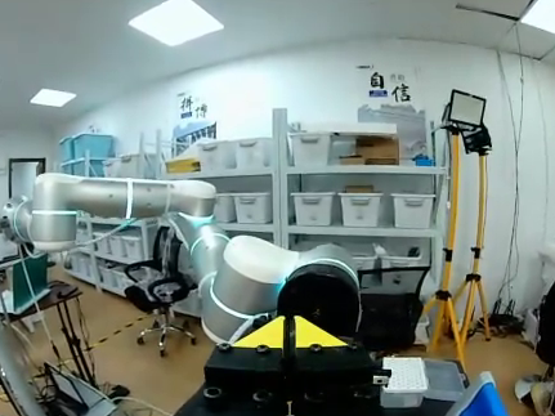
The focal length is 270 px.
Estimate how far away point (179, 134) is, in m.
2.724
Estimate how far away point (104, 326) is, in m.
2.034
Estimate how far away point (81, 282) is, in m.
3.026
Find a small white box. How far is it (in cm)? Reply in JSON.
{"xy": [313, 206], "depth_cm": 184.7}
